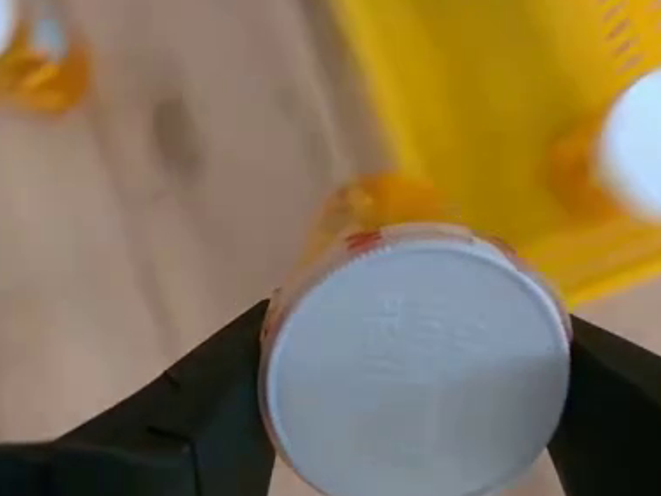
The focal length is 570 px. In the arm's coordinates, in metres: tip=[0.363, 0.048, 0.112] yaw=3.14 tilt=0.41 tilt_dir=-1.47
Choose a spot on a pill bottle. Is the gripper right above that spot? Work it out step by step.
Pill bottle: pixel (414, 367)
Going straight down, the gripper lands at: (414, 320)
Offset right in the image ≈ -0.002 m
Offset up in the image ≈ -0.003 m
Image right, in the arm's axes = (cos(yaw), sin(yaw)) = (cos(3.14), sin(3.14)) = (-1.000, 0.002)
Image up, in the arm's axes = (-sin(yaw), cos(yaw)) = (-0.002, -1.000)
Move = offset right × image right + offset up × image up = -0.002 × (-1.000, 0.002) + (-0.003) × (-0.002, -1.000) = (0.002, 0.003) m
Goal = tip + move = (0.363, 0.048) + (0.002, 0.003) = (0.365, 0.051) m
Distance to move = √(0.002² + 0.003²) = 0.004 m
Lined up (within 0.02 m)? 0.004 < 0.02, so yes
